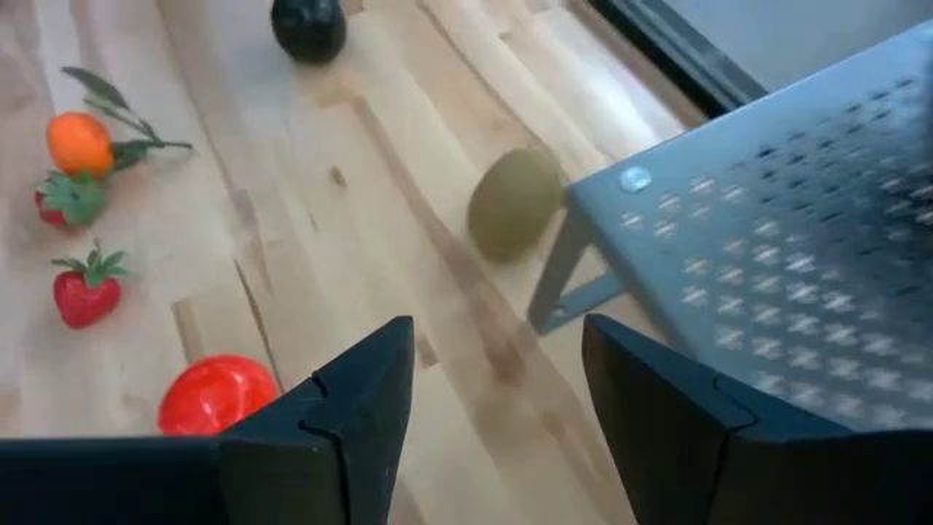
Quick check: width of the brown kiwi?
About 4.9 centimetres

I'm curious how long the brown kiwi is.
About 7.5 centimetres

whats closer to the camera the metal stand or the brown kiwi
The metal stand

